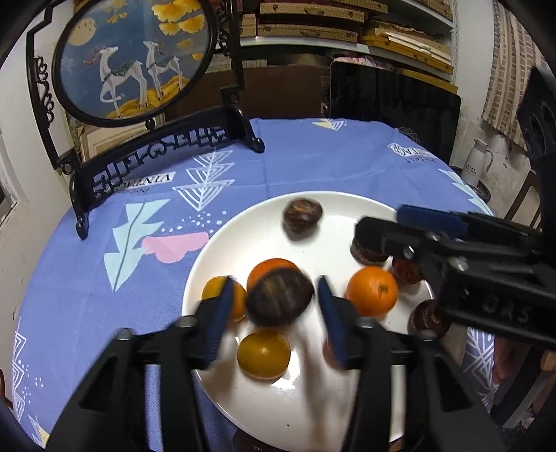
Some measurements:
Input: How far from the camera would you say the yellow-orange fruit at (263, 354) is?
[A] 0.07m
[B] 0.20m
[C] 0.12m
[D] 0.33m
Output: C
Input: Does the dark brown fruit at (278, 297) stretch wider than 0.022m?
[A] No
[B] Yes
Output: B
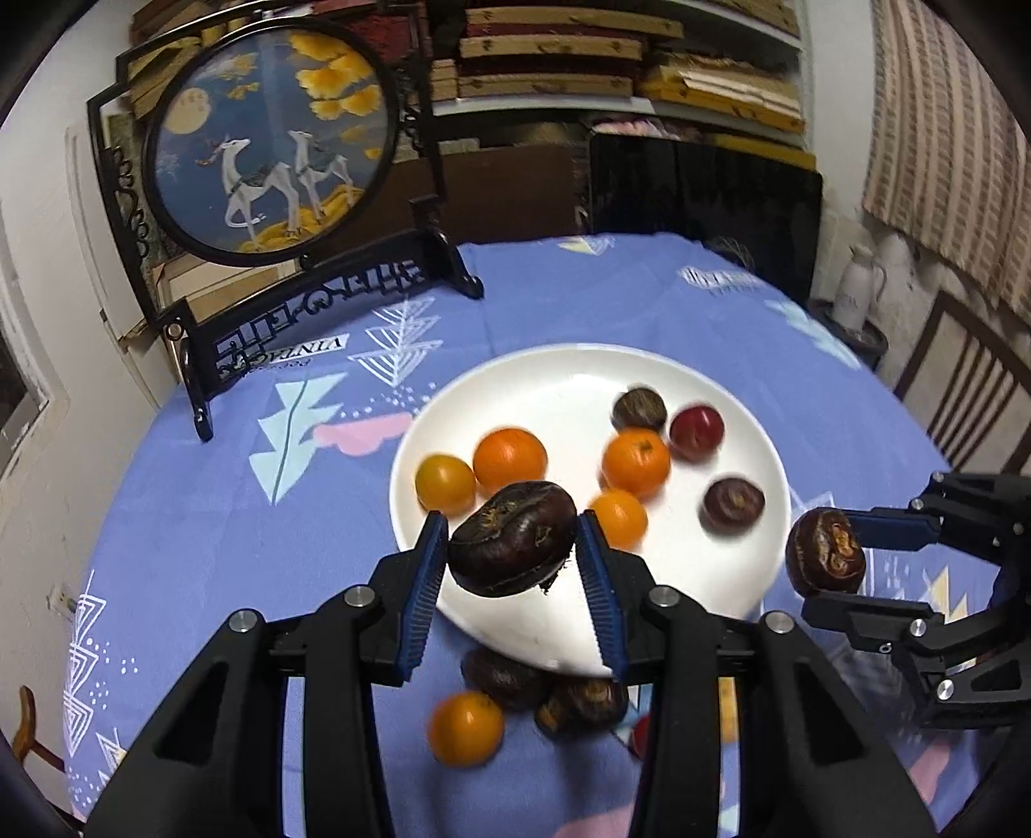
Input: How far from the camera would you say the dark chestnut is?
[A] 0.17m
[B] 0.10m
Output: B
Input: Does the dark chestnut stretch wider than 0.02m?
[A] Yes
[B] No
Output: A
